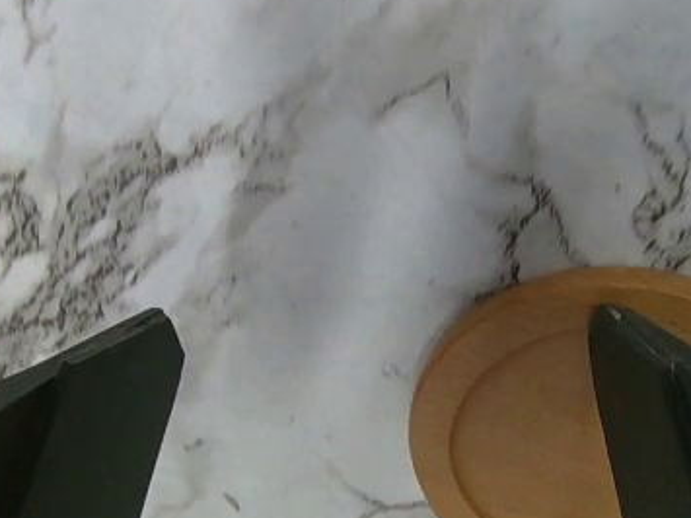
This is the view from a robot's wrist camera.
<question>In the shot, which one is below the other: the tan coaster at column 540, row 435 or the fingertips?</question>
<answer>The tan coaster at column 540, row 435.</answer>
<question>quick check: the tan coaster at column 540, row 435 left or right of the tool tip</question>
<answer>Right.</answer>
